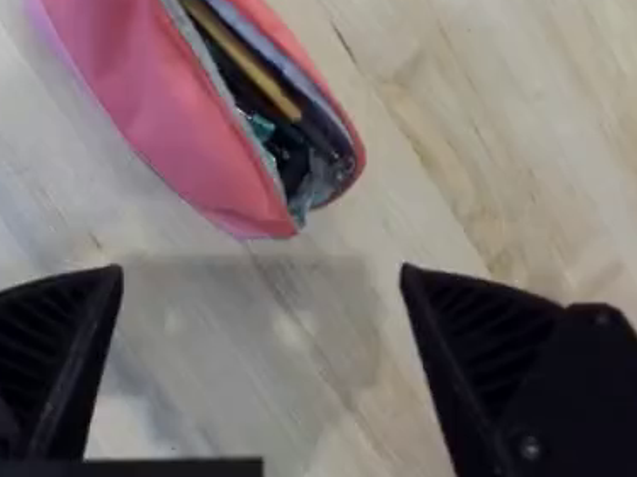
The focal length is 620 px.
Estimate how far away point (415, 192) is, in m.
0.429
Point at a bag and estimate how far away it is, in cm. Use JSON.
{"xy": [187, 58], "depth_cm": 32.8}
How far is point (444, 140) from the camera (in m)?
0.432
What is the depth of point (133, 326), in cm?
40.0
